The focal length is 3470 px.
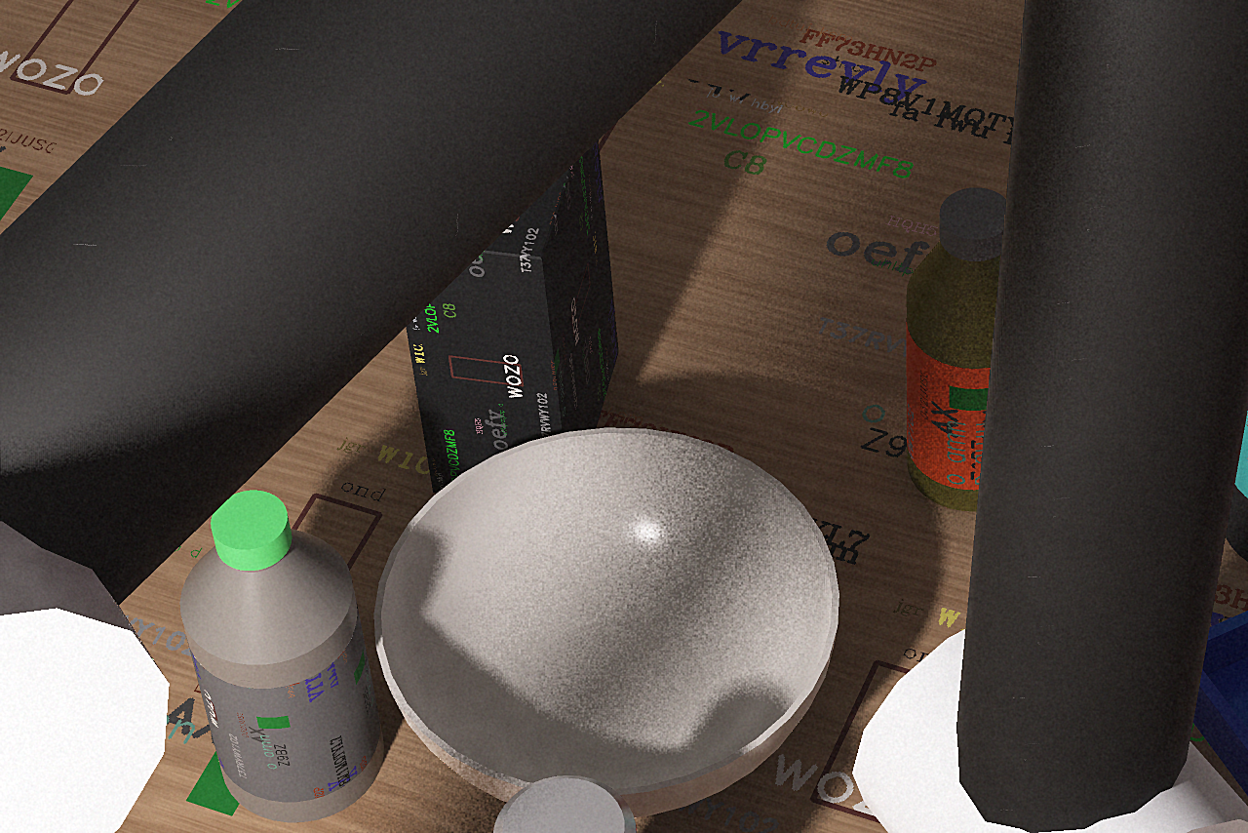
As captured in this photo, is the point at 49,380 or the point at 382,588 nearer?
the point at 49,380

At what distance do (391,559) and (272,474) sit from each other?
13.9 centimetres

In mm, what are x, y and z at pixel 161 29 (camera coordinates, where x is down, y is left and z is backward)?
(-198, 236, -1774)

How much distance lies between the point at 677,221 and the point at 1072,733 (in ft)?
1.779

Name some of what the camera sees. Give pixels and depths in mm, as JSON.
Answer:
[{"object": "bowl", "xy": [608, 616], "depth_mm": 1501}]

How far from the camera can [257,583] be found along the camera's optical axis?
1356mm

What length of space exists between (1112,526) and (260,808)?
0.481m

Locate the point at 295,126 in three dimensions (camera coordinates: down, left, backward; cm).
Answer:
(-6.5, 7.3, -77.5)

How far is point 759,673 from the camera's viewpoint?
146.6 cm

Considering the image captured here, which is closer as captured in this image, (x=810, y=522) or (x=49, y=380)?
(x=49, y=380)

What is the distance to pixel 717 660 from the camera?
1480 millimetres

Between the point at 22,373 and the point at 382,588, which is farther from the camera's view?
the point at 382,588

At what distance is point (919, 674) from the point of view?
4.146ft

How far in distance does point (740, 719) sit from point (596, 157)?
0.825 feet

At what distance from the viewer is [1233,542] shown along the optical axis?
1506 millimetres

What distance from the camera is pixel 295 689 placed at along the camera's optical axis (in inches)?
54.28

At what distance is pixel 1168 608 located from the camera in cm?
112.9

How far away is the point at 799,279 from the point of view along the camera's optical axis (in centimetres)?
163.1
